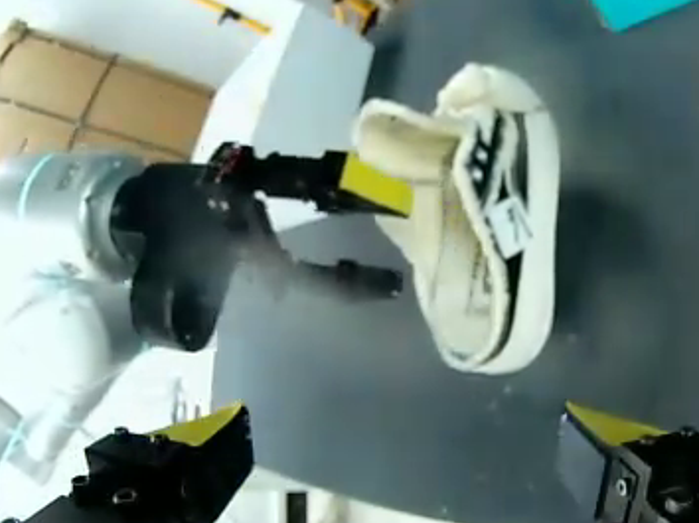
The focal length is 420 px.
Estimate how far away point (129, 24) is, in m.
1.413
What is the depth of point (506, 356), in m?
0.263
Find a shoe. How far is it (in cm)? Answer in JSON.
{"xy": [486, 243], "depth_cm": 24.9}
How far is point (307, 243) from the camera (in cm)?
57.7
